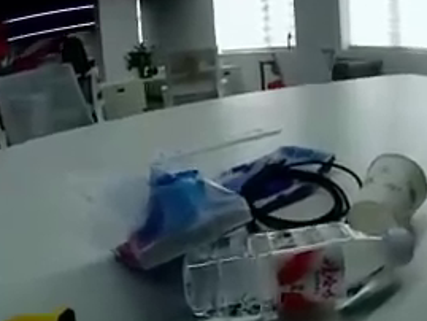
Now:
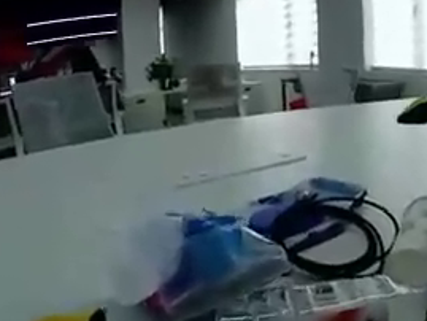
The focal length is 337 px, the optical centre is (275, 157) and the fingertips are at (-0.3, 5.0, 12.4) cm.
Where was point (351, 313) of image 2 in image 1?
[308, 255]
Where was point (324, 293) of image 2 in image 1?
[283, 238]
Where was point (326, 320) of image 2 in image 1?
[284, 261]
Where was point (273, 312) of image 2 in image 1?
[235, 256]
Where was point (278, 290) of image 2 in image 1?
[241, 236]
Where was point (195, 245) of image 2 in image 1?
[163, 195]
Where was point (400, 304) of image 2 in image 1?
[357, 248]
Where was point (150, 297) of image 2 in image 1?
[122, 246]
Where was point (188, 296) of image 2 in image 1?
[157, 243]
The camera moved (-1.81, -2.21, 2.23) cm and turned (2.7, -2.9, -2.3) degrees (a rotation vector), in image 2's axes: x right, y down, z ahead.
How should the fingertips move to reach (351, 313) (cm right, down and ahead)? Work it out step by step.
In image 1: (308, 255)
Lens distortion: too large to triangulate
Estimated depth ≈ 19.4 cm
Right of the camera ≈ 4.8 cm
Down from the camera ≈ 9.9 cm
Offset = (right, down, depth) - fingertips = (4.8, 9.9, 19.4) - (-0.3, 5.0, 12.4) = (5.1, 4.9, 7.0) cm
If I closed now, would that point be between the fingertips? no
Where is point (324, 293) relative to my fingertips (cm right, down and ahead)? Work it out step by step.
In image 1: (283, 238)
Lens distortion: too large to triangulate
Estimated depth ≈ 21.2 cm
Right of the camera ≈ 3.3 cm
Down from the camera ≈ 9.1 cm
Offset = (right, down, depth) - fingertips = (3.3, 9.1, 21.2) - (-0.3, 5.0, 12.4) = (3.6, 4.1, 8.8) cm
If I closed now, would that point be between the fingertips? no
